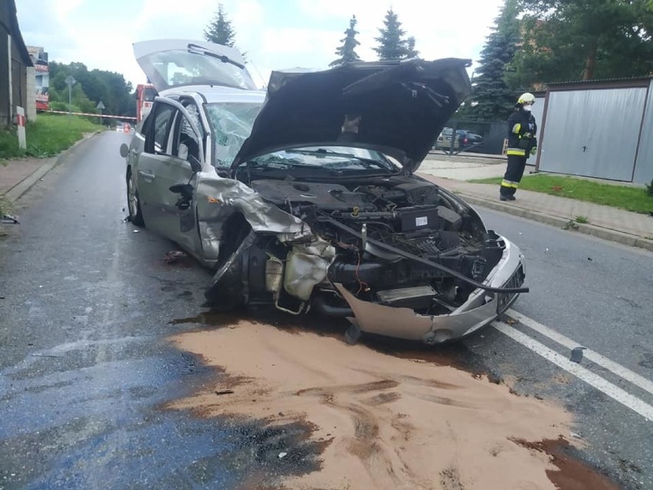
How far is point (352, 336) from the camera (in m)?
4.211
